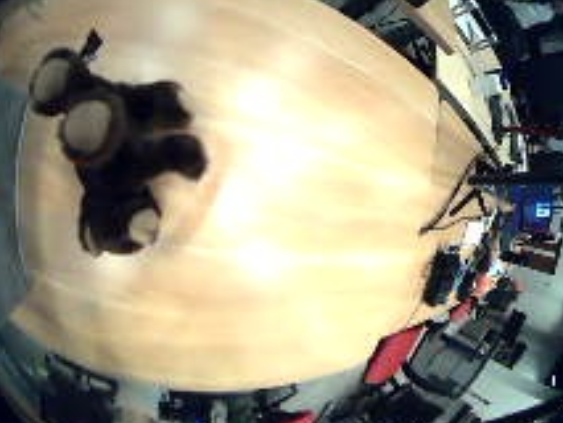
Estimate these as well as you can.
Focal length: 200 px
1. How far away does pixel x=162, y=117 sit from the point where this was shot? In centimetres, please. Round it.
18
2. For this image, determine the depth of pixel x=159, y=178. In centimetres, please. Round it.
22
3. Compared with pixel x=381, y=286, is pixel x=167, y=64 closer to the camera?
Yes
